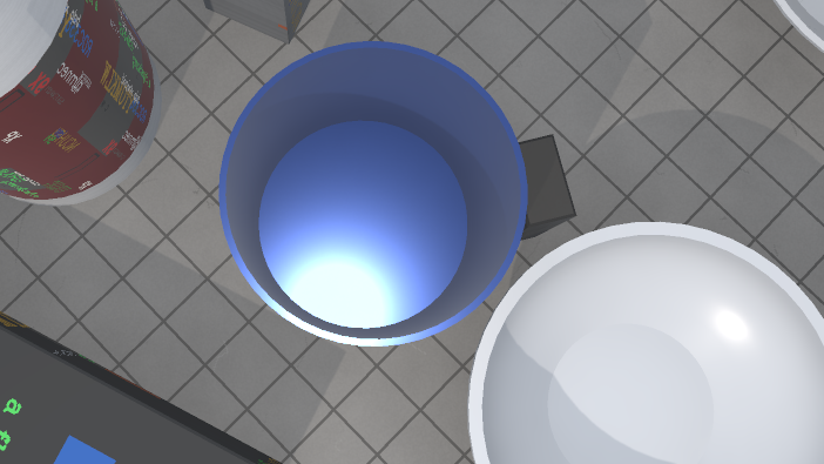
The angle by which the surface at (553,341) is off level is 27°.
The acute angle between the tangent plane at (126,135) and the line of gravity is 0°.
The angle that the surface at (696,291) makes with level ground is 38°.
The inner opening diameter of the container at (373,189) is 2.9 in.
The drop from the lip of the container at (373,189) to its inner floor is 2.6 in.
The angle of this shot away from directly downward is 8°.
